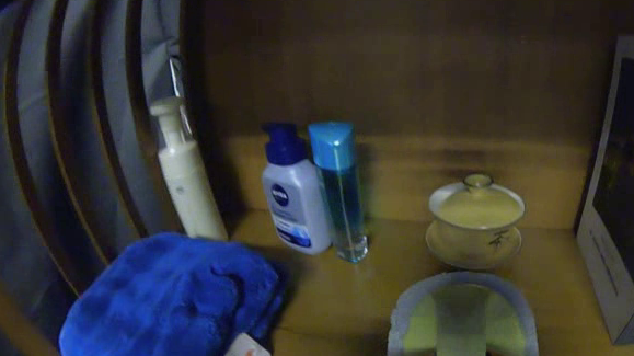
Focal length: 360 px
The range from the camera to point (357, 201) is 32.5 cm.
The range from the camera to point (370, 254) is 35.1 cm.
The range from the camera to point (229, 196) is 50.6 cm.
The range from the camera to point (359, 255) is 34.6 cm.
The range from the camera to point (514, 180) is 32.2 cm.
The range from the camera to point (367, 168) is 39.1 cm.
